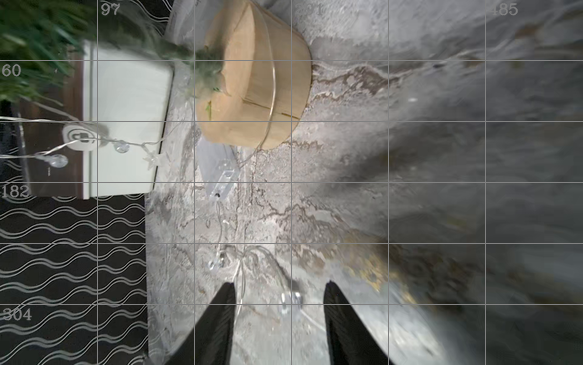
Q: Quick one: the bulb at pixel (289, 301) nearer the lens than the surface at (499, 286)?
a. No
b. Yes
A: a
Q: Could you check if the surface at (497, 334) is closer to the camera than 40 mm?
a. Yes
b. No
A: b
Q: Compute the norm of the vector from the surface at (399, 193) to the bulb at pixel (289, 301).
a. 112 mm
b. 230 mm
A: a
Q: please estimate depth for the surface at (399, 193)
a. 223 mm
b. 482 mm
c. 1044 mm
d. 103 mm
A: d
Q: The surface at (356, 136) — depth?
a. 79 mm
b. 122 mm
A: b
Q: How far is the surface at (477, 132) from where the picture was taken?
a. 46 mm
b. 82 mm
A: b
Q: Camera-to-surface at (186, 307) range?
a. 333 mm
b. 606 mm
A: a
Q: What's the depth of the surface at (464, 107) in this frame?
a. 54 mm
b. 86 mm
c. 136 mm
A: b
